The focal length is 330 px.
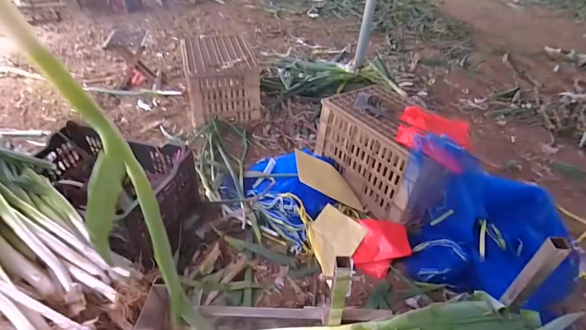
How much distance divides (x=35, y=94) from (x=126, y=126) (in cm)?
64.7

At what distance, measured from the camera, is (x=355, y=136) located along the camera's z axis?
1.176 m

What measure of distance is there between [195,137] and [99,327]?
3.109ft

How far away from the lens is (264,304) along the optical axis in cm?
92.4

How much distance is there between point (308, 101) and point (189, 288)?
3.912 ft

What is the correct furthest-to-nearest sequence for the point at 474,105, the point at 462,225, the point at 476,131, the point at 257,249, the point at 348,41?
the point at 348,41
the point at 474,105
the point at 476,131
the point at 257,249
the point at 462,225

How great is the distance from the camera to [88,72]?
1.993 m

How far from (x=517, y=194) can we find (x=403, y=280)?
529 millimetres

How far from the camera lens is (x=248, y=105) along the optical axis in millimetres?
1574

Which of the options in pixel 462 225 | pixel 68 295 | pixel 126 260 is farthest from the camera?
pixel 462 225

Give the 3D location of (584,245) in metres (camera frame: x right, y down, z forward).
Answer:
(1.052, 0.292, 1.183)

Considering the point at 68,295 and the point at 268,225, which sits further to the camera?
the point at 268,225

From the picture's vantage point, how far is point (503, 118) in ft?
6.199

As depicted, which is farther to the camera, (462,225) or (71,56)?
(71,56)

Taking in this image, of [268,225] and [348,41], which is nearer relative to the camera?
[268,225]

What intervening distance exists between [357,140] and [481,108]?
1261 mm

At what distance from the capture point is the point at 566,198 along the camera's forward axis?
4.739 feet

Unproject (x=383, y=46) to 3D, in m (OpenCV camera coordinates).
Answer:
(0.743, -0.972, 2.690)

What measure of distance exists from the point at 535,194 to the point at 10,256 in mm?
1468

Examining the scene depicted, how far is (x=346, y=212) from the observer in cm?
115.3

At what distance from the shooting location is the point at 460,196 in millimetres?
992

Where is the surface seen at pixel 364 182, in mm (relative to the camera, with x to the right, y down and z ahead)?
(264, 63, 1206)

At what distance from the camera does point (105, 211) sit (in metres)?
0.388
